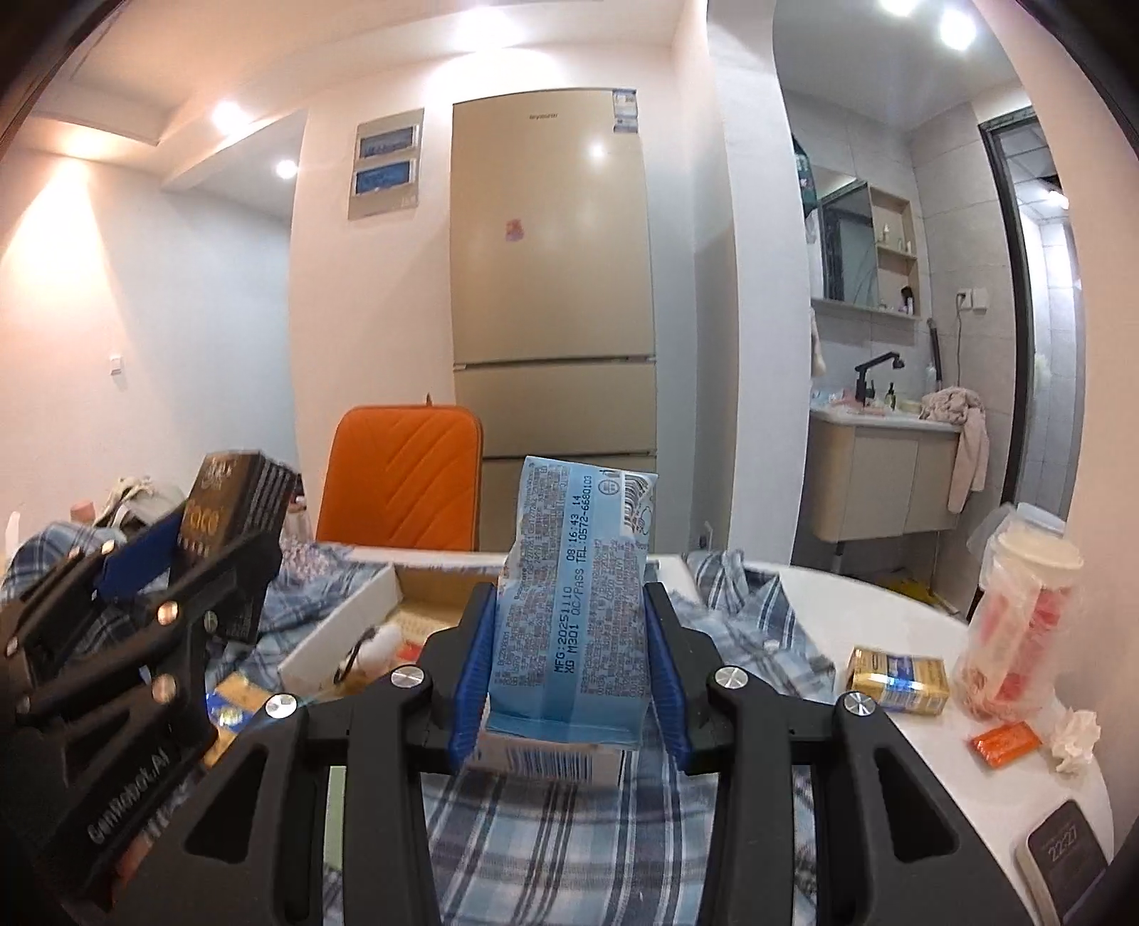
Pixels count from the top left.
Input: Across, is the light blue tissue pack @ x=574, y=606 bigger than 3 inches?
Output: No
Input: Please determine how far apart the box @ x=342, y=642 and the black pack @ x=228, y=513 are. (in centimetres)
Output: 25.3 centimetres
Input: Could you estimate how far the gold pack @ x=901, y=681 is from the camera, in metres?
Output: 0.225 metres
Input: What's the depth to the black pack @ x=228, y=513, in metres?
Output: 0.110 metres
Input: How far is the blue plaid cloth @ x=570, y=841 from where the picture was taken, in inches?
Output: 6.8 inches
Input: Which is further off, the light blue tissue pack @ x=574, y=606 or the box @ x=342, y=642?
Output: The box
